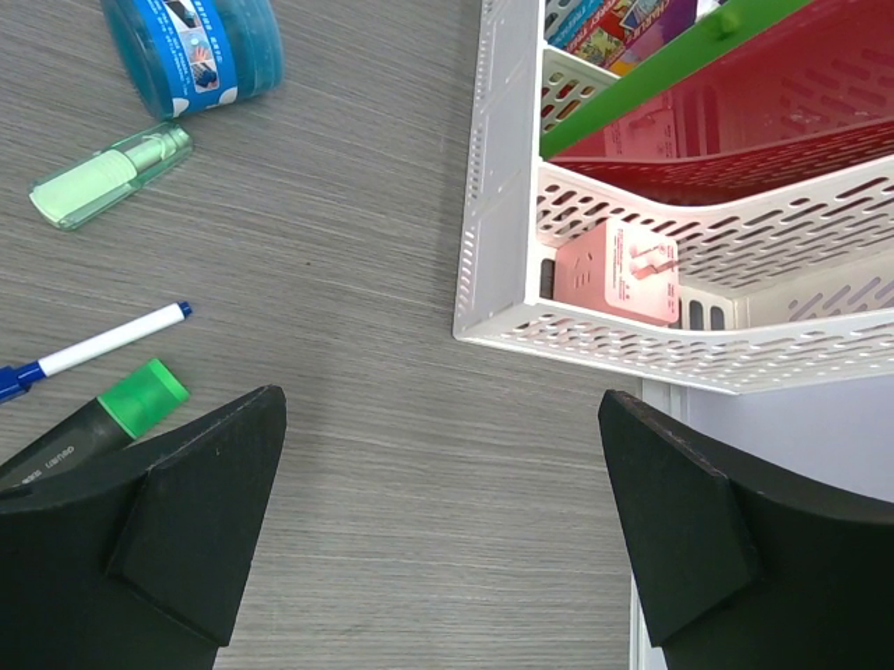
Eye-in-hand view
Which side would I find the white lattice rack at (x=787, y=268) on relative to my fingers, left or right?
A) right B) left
A

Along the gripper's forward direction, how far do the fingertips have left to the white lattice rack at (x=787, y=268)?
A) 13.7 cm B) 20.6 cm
B

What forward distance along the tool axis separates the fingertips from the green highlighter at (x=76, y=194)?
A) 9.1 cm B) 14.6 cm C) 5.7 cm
B

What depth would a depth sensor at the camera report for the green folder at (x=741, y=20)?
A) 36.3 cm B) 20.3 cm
B

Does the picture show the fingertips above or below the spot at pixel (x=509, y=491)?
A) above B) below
A

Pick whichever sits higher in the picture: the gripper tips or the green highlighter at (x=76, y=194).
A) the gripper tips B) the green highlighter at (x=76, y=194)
B

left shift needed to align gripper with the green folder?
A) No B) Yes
A

